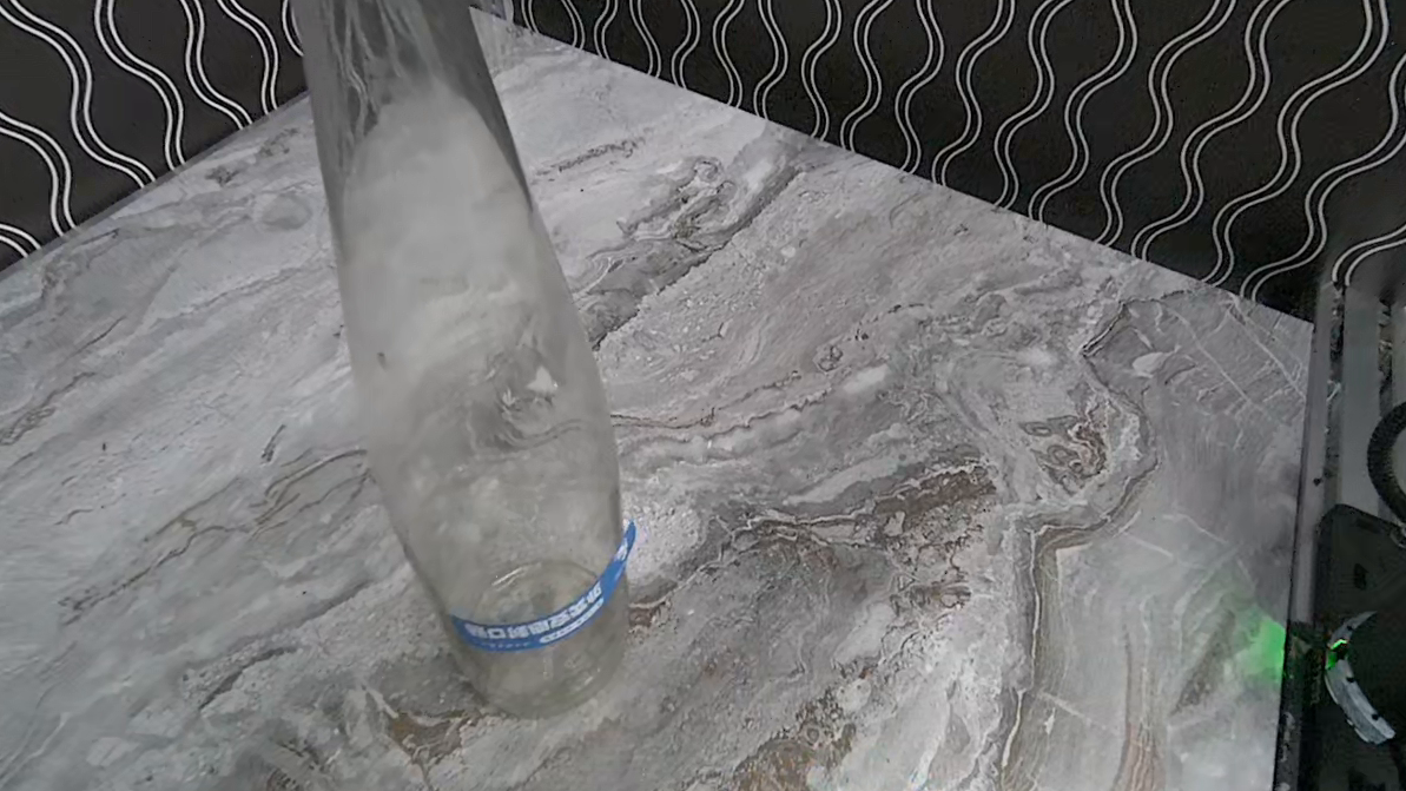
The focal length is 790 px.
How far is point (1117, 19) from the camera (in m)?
0.507
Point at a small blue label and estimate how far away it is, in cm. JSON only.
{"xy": [542, 631], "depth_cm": 27.6}
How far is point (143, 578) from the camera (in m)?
0.361
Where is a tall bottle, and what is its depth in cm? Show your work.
Pixel: (472, 361)
Opposite edges: (339, 278), (545, 234)
Span in the image = √((545 − 339)² + (278 − 234)²) = 211 px
True span ≈ 4.9 cm
Distance from the camera = focal length × true span / span in the image = 790 × 4.9 / 211 = 18.3 cm
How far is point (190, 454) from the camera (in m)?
0.401
